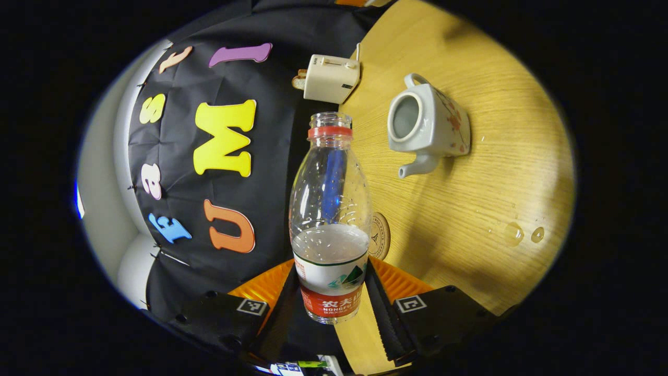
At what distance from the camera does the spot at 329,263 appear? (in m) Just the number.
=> 0.094
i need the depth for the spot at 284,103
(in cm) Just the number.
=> 50.7
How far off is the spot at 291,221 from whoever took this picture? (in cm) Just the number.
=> 10.4
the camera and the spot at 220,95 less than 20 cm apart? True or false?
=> false
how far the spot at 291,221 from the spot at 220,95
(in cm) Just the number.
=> 70.9
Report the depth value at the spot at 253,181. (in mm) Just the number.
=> 568
